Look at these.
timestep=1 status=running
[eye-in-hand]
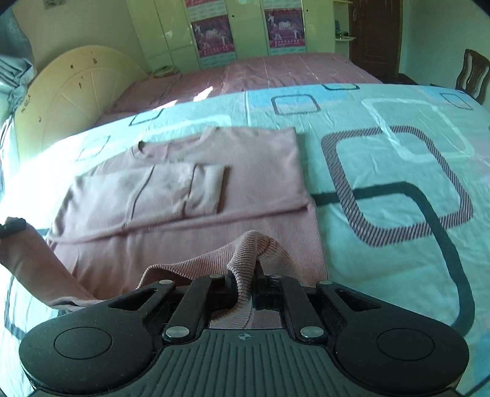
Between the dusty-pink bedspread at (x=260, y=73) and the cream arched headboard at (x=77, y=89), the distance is 123.6cm.
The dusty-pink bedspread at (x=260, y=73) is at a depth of 128.3cm.
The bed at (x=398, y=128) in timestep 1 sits 37.6cm from the camera.
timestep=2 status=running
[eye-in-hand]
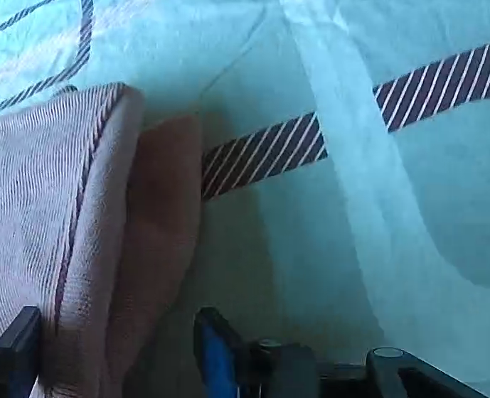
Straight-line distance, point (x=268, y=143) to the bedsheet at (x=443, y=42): 8.5cm.
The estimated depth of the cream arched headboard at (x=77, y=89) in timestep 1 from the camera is 103.9cm.
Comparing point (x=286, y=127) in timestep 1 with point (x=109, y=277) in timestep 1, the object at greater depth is point (x=286, y=127) in timestep 1.
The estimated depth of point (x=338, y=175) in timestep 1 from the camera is 33.1cm.
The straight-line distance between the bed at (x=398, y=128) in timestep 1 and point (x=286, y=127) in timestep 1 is 24.5cm.
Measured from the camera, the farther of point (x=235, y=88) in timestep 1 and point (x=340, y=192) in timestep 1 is point (x=235, y=88) in timestep 1.
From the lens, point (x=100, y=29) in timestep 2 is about 29.4cm away.
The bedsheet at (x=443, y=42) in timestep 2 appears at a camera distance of 20.1cm.
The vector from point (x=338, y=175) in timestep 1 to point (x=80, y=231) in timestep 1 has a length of 45.4cm.
